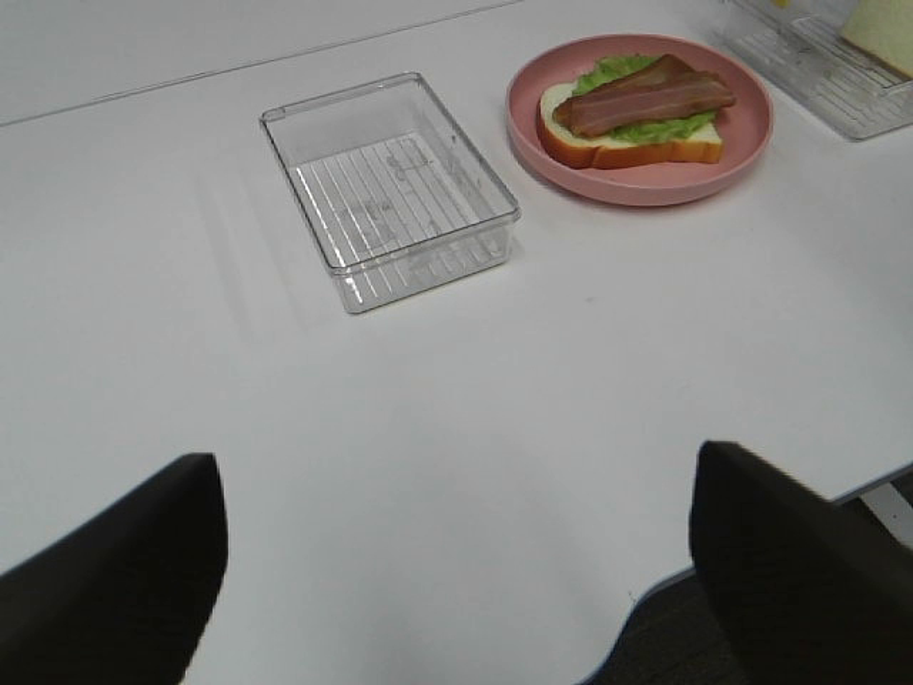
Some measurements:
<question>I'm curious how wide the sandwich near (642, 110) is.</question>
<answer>Approximately 6.0 inches.</answer>
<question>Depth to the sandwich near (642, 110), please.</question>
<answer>The depth is 21.5 inches.</answer>
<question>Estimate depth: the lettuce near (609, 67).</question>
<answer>That's 23.5 inches.</answer>
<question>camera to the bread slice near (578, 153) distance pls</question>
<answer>That's 21.5 inches.</answer>
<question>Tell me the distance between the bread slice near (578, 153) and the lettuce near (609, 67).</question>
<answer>Estimated: 4.1 inches.</answer>
